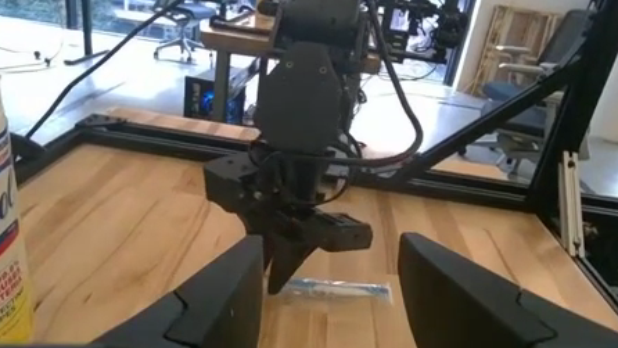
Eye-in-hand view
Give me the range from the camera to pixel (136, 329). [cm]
6.1
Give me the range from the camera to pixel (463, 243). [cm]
58.9
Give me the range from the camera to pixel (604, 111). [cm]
387.6
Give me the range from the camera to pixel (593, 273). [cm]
56.1
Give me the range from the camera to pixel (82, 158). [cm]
65.7
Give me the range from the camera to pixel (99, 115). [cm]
76.2
